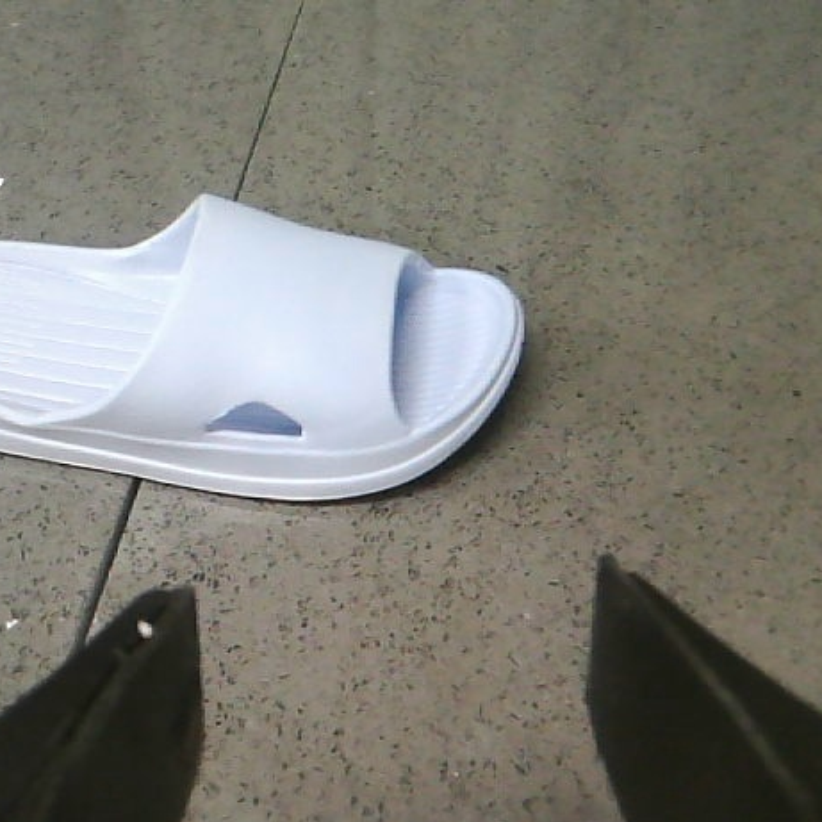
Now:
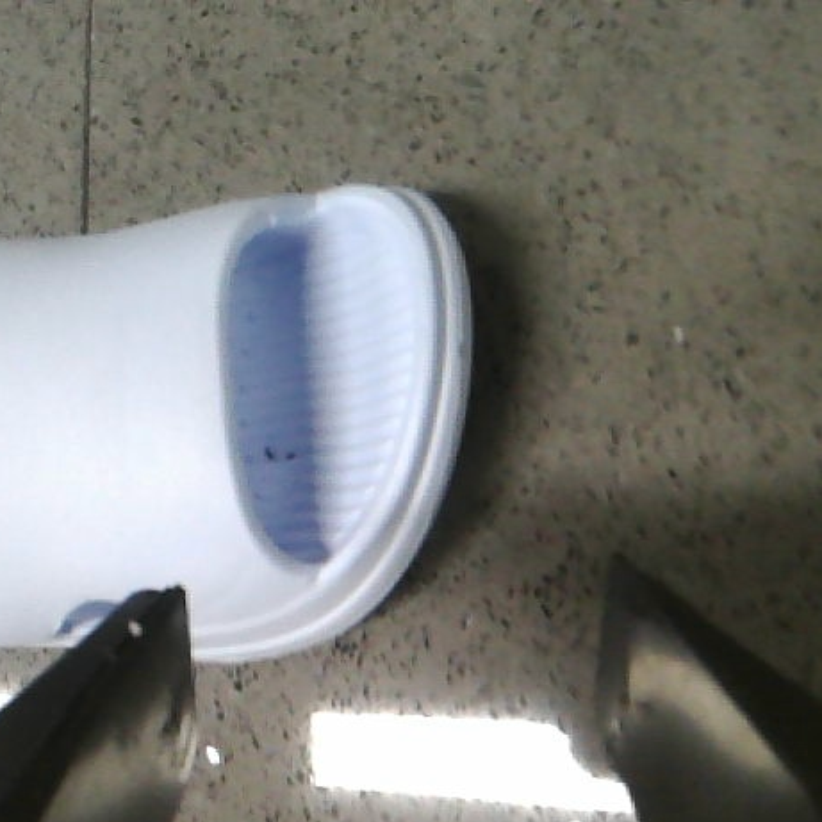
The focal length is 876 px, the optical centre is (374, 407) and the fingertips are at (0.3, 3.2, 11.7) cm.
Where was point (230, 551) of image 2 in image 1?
[370, 396]
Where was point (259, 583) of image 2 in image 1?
[375, 423]
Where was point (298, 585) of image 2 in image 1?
[399, 432]
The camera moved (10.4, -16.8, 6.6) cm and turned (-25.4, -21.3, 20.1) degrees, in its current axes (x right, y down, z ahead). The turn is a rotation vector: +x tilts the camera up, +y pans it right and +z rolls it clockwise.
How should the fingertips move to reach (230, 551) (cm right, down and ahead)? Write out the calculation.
In image 1: (370, 396)
Lens distortion: small
With the camera's turn undone = (370, 396) rotated by (25.4, 21.3, -20.1) degrees = (646, -98)
Shift in y = -98 - 551 = -649 px
Pixels from centre = -98 - 407 = -505 px
Depth = (focal length * move down - pixels from centre * move ahead) / shift = (876 * (-16.8) - (-505) * 6.6) / (-649) = (-14716.8 - (-3333)) / (-649) = -11383.8 / (-649) = 17.5 cm
Right of the camera = (x - centre x) * depth / focal length = (230 - 374) * 17.5 / 876 = -2.9 cm
Down from the camera = (y - centre y) * depth / focal length = (551 - 407) * 17.5 / 876 = 2.9 cm
Offset = (right, down, depth) - fingertips = (-2.9, 2.9, 17.5) - (0.3, 3.2, 11.7) = (-3.2, -0.3, 5.8) cm
Would closing now pinch that exact spot? no
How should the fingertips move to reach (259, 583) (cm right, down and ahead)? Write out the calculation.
In image 1: (375, 423)
Lens distortion: small
With the camera's turn undone = (375, 423) rotated by (25.4, 21.3, -20.1) degrees = (662, -68)
Shift in y = -68 - 583 = -651 px
Pixels from centre = -68 - 407 = -475 px
Depth = (focal length * move down - pixels from centre * move ahead) / shift = (876 * (-16.8) - (-475) * 6.6) / (-651) = (-14716.8 - (-3135)) / (-651) = -11581.8 / (-651) = 17.8 cm
Right of the camera = (x - centre x) * depth / focal length = (259 - 374) * 17.8 / 876 = -2.3 cm
Down from the camera = (y - centre y) * depth / focal length = (583 - 407) * 17.8 / 876 = 3.6 cm
Offset = (right, down, depth) - fingertips = (-2.3, 3.6, 17.8) - (0.3, 3.2, 11.7) = (-2.6, 0.4, 6.1) cm
Would closing now pinch that exact spot? no
